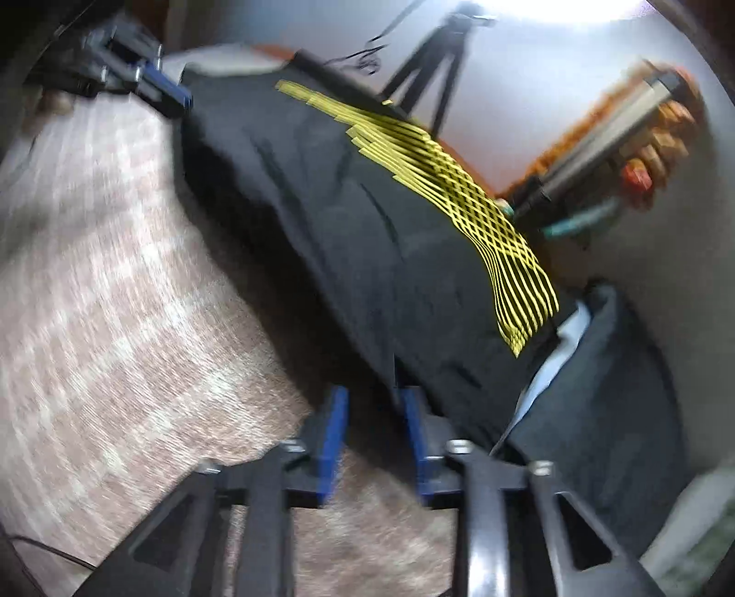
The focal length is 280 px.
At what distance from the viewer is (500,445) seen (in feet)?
0.476

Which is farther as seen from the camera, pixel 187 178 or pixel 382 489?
pixel 187 178

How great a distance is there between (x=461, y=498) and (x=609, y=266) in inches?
13.57

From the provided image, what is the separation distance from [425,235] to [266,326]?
134 mm

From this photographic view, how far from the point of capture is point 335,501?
130 millimetres

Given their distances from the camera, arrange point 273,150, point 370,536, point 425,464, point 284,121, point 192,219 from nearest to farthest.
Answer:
point 425,464 < point 370,536 < point 192,219 < point 273,150 < point 284,121

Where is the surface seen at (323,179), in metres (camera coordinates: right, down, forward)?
(-0.034, -0.102, 0.193)

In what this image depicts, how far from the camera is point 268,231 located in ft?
0.503

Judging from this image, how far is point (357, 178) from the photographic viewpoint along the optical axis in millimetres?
211

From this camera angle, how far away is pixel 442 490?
0.064 meters

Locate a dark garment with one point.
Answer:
(620, 390)

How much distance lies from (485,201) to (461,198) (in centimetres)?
2.3

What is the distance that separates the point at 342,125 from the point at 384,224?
15.0cm

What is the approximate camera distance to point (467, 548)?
0.041 metres

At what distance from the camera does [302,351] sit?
0.522 ft

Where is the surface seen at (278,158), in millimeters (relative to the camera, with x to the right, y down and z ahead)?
(-70, -120, 184)

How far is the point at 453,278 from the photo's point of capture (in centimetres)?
20.1

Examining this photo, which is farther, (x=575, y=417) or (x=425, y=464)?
(x=575, y=417)
